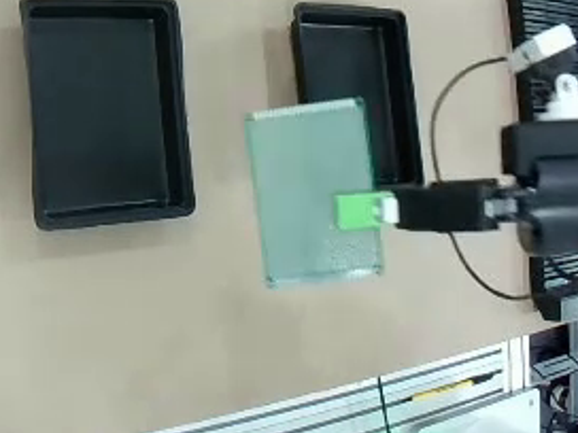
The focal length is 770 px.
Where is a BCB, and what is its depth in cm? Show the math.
Location: (300, 170)
Edges: (303, 104), (326, 280)
Size in pixels = √((326 - 303)² + (280 - 104)²) = 177 px
Physical size ≈ 12.0 cm
Depth = focal length × physical size / size in pixels = 770 × 12.0 / 177 = 52.2 cm
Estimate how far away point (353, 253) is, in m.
0.510
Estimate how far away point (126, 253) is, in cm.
65.5
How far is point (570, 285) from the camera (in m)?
0.888
